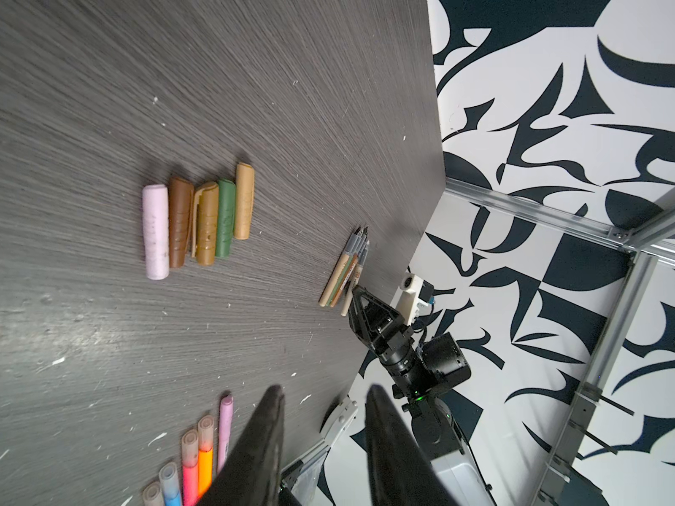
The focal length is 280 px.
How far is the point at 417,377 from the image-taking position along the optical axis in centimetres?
47.1

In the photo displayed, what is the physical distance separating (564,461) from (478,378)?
7.83 inches

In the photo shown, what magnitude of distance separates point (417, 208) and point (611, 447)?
1.985 ft

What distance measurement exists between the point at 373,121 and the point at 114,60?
28.0 centimetres

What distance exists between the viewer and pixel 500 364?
2.403 ft

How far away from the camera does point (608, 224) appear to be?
694 millimetres

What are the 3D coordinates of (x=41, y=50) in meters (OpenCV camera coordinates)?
(-0.127, -0.081, 0.111)

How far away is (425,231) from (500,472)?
574 millimetres

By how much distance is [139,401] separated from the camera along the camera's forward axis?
22.4 centimetres

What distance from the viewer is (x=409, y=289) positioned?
1.557 ft

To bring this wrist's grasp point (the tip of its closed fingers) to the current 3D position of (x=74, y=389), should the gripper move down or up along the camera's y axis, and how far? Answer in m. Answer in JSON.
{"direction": "down", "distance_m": 0.035}

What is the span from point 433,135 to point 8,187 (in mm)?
587

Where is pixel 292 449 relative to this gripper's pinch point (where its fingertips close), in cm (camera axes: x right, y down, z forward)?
(-8.5, 32.2, 48.5)

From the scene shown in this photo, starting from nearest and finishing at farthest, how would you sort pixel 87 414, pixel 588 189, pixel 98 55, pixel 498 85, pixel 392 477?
pixel 392 477 → pixel 98 55 → pixel 87 414 → pixel 498 85 → pixel 588 189

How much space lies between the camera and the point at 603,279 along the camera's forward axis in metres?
0.695

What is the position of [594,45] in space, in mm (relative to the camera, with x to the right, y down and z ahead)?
(319, -243, 359)

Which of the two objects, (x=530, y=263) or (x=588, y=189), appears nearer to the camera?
(x=588, y=189)

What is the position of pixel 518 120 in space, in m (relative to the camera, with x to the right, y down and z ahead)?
(0.330, -0.228, 0.528)

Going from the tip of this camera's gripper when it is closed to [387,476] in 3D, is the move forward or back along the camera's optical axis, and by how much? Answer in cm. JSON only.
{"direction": "back", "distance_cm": 2.6}

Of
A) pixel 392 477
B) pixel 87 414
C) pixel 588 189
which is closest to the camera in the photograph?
pixel 392 477

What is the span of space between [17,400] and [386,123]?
417 mm

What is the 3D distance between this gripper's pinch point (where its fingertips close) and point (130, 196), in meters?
0.155

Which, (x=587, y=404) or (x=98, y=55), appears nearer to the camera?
(x=98, y=55)

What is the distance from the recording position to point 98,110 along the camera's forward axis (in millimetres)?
133

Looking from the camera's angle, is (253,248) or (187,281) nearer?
(187,281)

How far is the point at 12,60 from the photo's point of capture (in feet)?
0.347

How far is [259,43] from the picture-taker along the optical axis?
0.189m
